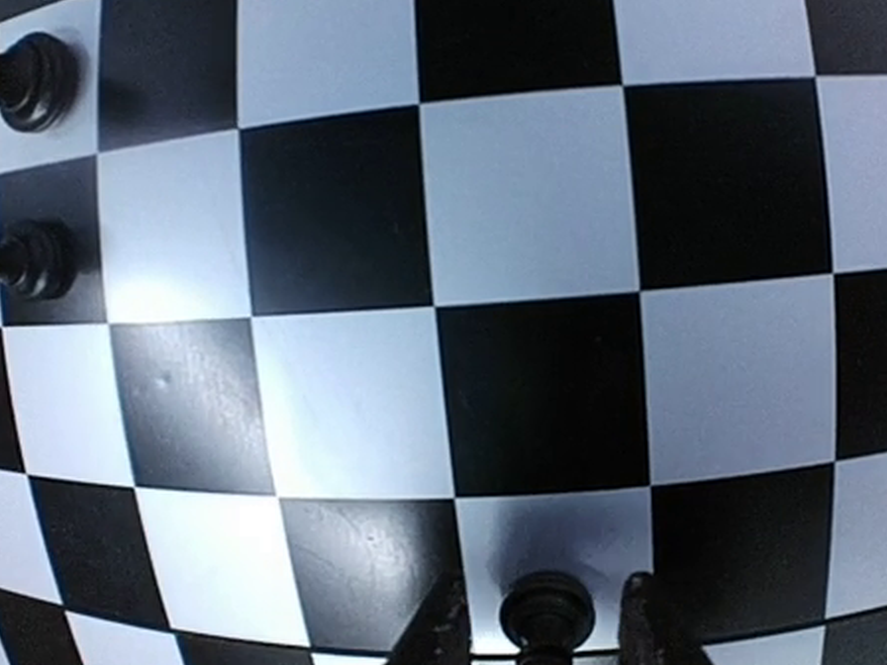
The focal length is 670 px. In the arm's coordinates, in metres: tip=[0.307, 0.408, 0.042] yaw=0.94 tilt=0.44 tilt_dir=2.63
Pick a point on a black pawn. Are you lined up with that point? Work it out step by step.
Black pawn: pixel (549, 612)
Spot straight below the gripper: (546, 595)
Gap right in the picture: about 0.000 m
Gap up in the picture: about -0.004 m
Picture right, in the arm's axes = (cos(yaw), sin(yaw)) = (cos(0.94), sin(0.94)) = (0.590, 0.808)
Picture up, in the arm's axes = (-sin(yaw), cos(yaw)) = (-0.808, 0.590)
Move = gap right * picture right + gap up * picture up = 0.000 * (0.590, 0.808) + (-0.004) * (-0.808, 0.590) = (0.003, -0.002) m
Goal = tip + move = (0.307, 0.408) + (0.003, -0.002) = (0.310, 0.406) m
Distance to move = sqrt(0.003^2 + (-0.002)^2) = 0.004 m
Lined up (within 0.02 m)? 0.004 < 0.02, so yes
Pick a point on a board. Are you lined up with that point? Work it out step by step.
Board: pixel (539, 202)
Spot straight below the gripper: (546, 595)
Gap right in the picture: about 0.000 m
Gap up in the picture: about 0.062 m
Picture right, in the arm's axes = (cos(yaw), sin(yaw)) = (cos(0.94), sin(0.94)) = (0.590, 0.808)
Picture up, in the arm's axes = (-sin(yaw), cos(yaw)) = (-0.808, 0.590)
Move = gap right * picture right + gap up * picture up = 0.000 * (0.590, 0.808) + 0.062 * (-0.808, 0.590) = (-0.050, 0.037) m
Goal = tip + move = (0.307, 0.408) + (-0.050, 0.037) = (0.257, 0.445) m
Distance to move = sqrt((-0.050)^2 + 0.037^2) = 0.062 m
Lined up (within 0.02 m)? 0.062 >= 0.02, so no
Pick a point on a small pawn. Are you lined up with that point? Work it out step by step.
Small pawn: pixel (34, 78)
Spot straight below the gripper: (546, 595)
Gap right in the picture: about -0.092 m
Gap up in the picture: about 0.087 m
Picture right, in the arm's axes = (cos(yaw), sin(yaw)) = (cos(0.94), sin(0.94)) = (0.590, 0.808)
Picture up, in the arm's axes = (-sin(yaw), cos(yaw)) = (-0.808, 0.590)
Move = gap right * picture right + gap up * picture up = -0.092 * (0.590, 0.808) + 0.087 * (-0.808, 0.590) = (-0.125, -0.023) m
Goal = tip + move = (0.307, 0.408) + (-0.125, -0.023) = (0.182, 0.385) m
Distance to move = sqrt((-0.125)^2 + (-0.023)^2) = 0.127 m
Lined up (within 0.02 m)? 0.127 >= 0.02, so no
